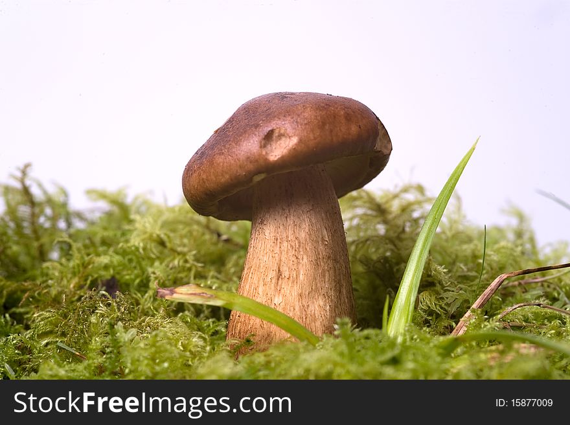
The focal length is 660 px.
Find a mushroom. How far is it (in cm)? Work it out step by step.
Pixel: (289, 201)
Endpoints: (283, 337), (295, 92)
Size in the image = √((295 - 283)² + (337 - 92)²) = 245 px
Real size ≈ 8.3 cm
Distance = focal length × real size / size in the image = 660 × 8.3 / 245 = 22.4 cm
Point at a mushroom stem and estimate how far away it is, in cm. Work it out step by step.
Pixel: (296, 256)
Endpoints: (285, 338), (305, 168)
Size in the image = √((305 - 285)² + (338 - 168)²) = 171 px
Real size ≈ 5.9 cm
Distance = focal length × real size / size in the image = 660 × 5.9 / 171 = 22.8 cm
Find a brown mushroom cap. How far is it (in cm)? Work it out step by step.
Pixel: (285, 149)
Endpoints: (182, 178), (380, 122)
Size in the image = √((380 - 182)² + (178 - 122)²) = 206 px
Real size ≈ 6.4 cm
Distance = focal length × real size / size in the image = 660 × 6.4 / 206 = 20.5 cm
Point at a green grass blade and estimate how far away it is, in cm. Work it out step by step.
Pixel: (421, 254)
Endpoints: (390, 334), (477, 138)
Size in the image = √((477 - 390)² + (334 - 138)²) = 214 px
Real size ≈ 6.6 cm
Distance = focal length × real size / size in the image = 660 × 6.6 / 214 = 20.4 cm
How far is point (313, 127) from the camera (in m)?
0.196
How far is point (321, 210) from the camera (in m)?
0.234
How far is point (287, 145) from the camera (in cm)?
19.6
